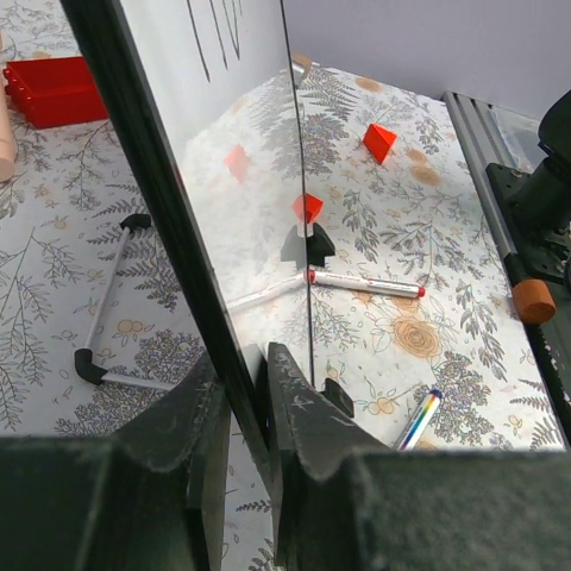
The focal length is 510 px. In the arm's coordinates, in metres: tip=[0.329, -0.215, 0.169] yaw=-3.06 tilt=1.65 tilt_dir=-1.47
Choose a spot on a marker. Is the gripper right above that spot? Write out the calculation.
Marker: at (432, 401)
Where the gripper would land: (247, 355)
Gap right in the image ~ 0.163 m
Gap up in the image ~ 0.103 m, ignoring height (the point only appears below the landing spot because of the viewpoint)
Image right, in the arm's axes = (cos(yaw), sin(yaw)) = (cos(-3.06), sin(-3.06)) = (-0.997, -0.082)
Image up, in the arm's axes = (-sin(yaw), cos(yaw)) = (0.082, -0.997)
Move = gap right * image right + gap up * image up = 0.163 * (-0.997, -0.082) + 0.103 * (0.082, -0.997) = (-0.154, -0.116) m
Target = tip + move = (0.329, -0.215) + (-0.154, -0.116) = (0.175, -0.331) m
Length of the move = sqrt((-0.154)**2 + (-0.116)**2) = 0.193 m
Lined up (within 0.02 m)? 0.193 >= 0.02, so no
